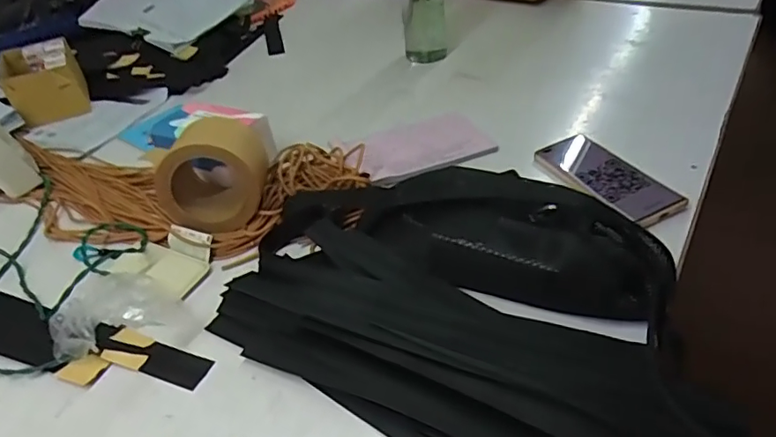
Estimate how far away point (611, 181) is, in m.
0.61
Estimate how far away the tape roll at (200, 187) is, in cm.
60.5
